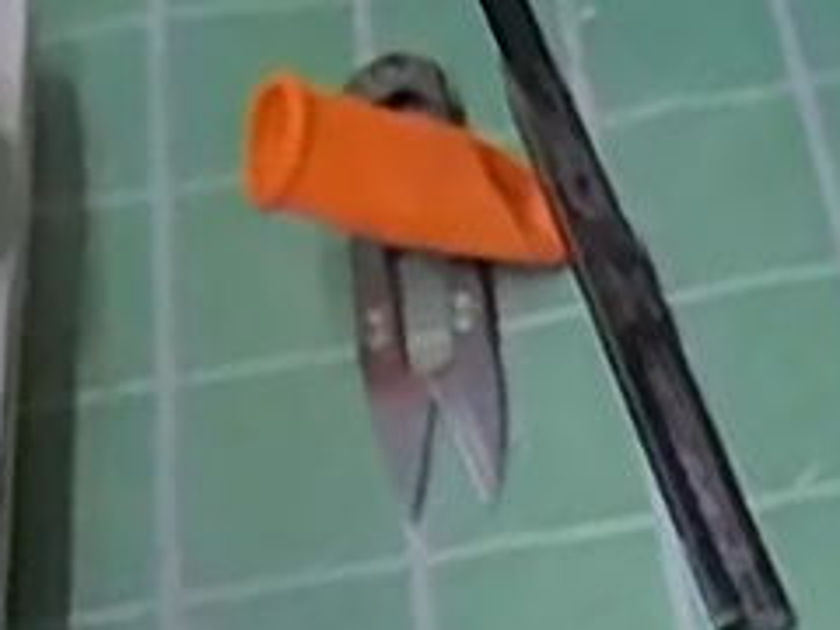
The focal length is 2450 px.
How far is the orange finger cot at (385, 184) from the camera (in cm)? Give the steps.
Endpoints: (244, 135), (556, 225)
Actual size ≈ 5.3 cm
Apparent size = sqrt((556 - 244)^2 + (225 - 135)^2) = 325 px
Depth = focal length * actual size / apparent size = 2450 * 5.3 / 325 = 40.0 cm
